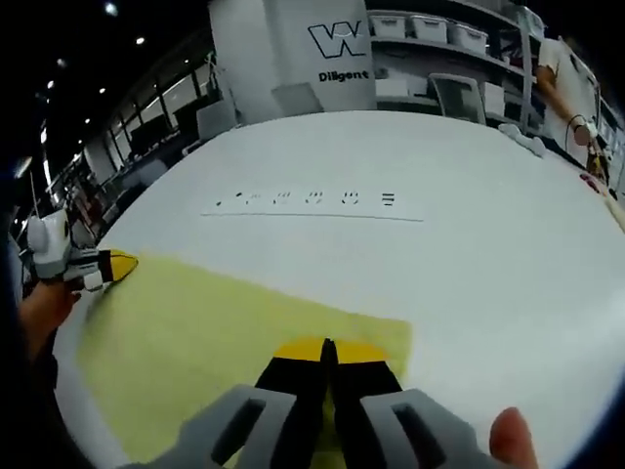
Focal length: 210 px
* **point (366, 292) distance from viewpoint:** 14 centimeters
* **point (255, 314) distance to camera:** 14 centimeters
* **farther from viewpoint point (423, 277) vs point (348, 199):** point (348, 199)
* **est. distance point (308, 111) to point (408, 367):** 184 centimeters
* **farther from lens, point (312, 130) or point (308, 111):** point (308, 111)
